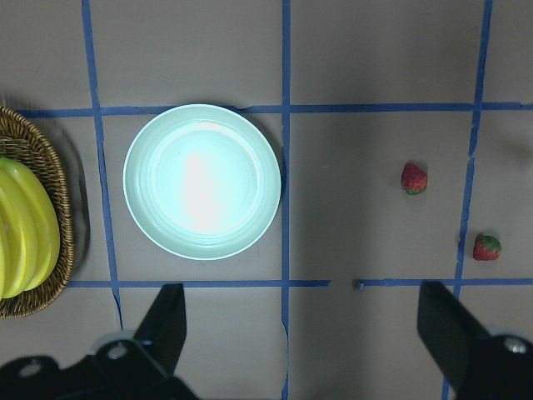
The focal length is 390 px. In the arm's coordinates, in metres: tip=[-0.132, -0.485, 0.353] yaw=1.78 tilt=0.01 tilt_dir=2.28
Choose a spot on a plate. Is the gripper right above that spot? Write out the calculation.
Plate: pixel (202, 182)
Spot straight below the gripper: (286, 174)
Gap right in the image ≈ -0.107 m
Gap up in the image ≈ -0.008 m
Image right, in the arm's axes = (cos(yaw), sin(yaw)) = (cos(1.78), sin(1.78)) = (-0.208, 0.978)
Image up, in the arm's axes = (-sin(yaw), cos(yaw)) = (-0.978, -0.208)
Move = gap right × image right + gap up × image up = -0.107 × (-0.208, 0.978) + (-0.008) × (-0.978, -0.208) = (0.030, -0.103) m
Goal = tip + move = (-0.132, -0.485) + (0.030, -0.103) = (-0.102, -0.588) m
Distance to move = √(0.030² + (-0.103)²) = 0.107 m
Lined up (within 0.02 m)? 0.107 ≥ 0.02, so no
